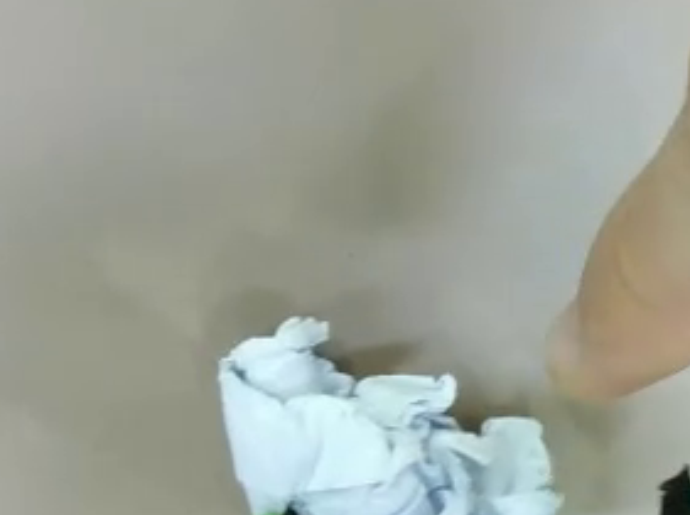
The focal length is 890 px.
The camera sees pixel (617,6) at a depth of 14.0 centimetres.
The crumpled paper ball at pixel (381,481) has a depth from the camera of 14.0 centimetres.
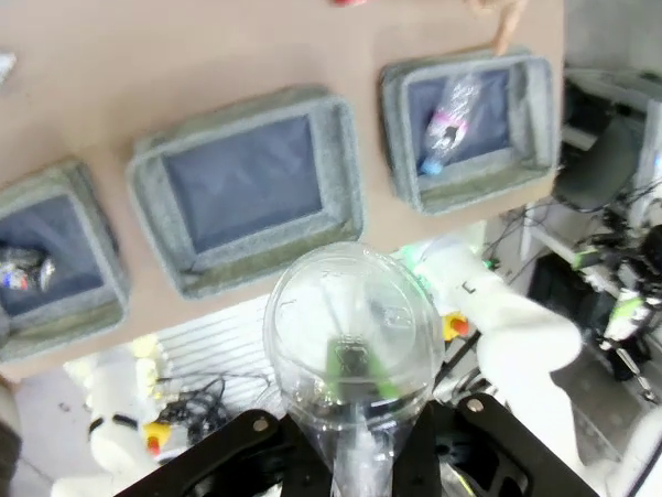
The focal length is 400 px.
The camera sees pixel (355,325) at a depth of 10.7 centimetres.
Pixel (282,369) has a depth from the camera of 10.2 centimetres.
